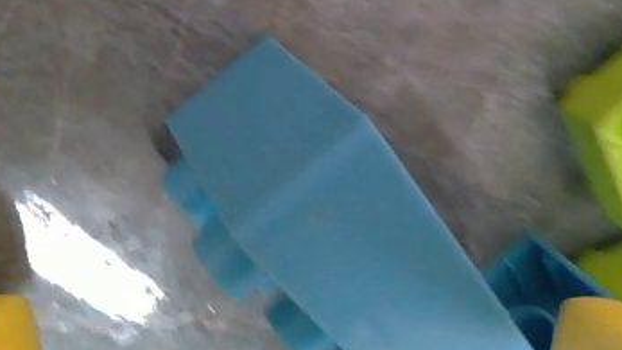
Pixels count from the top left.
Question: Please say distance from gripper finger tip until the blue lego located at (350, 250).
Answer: 22 mm.

